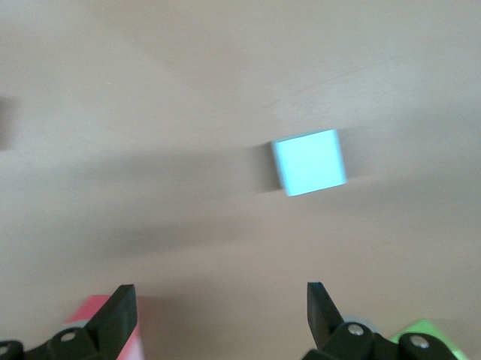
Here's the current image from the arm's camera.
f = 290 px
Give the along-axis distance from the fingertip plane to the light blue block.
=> Roughly 5.7 inches ahead of the tips.
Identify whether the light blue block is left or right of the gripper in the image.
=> Pretty sure it's right.
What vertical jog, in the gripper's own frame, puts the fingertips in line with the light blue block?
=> 2.4 inches up in the tool frame.
